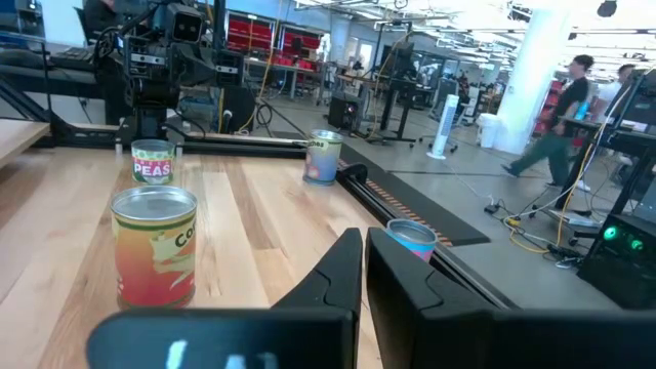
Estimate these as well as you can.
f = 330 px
Operator: Camera-to-spot at pixel <480, 117> range (m)? Reply in plain English.
Robot: Roughly 5.09 meters from the viewpoint.
Operator: If I'm looking through this camera, how far away is the spot at pixel <577, 164> (m)? Reply in plain English.
Robot: It's 2.83 meters away.
Operator: Where along the depth axis is the spot at pixel <564, 242>, counting from the camera (m)? Reply in plain English.
Robot: About 2.67 meters from the camera.
Operator: What is the distance between the spot at pixel <545, 254> and the spot at pixel <26, 338>, measured point to point (m)? Reply in plain English.
Robot: About 2.91 meters apart.
Operator: Give me the range from the camera to the spot at pixel <232, 265>. Give it in m. Reply in plain English.
Robot: Approximately 0.38 meters.
Operator: Which of the two, the spot at pixel <22, 148> or the spot at pixel <26, 338>, is further from the camera? Reply in plain English.
Robot: It would be the spot at pixel <22, 148>.
Operator: Now find how far the spot at pixel <22, 148> is from the spot at pixel <564, 242>. Give it in m. Reply in plain English.
Robot: About 3.25 meters.
Operator: Find the distance between the spot at pixel <545, 254> and the camera. Give it in m. Reply in plain English.
Robot: I'd say 2.47 meters.
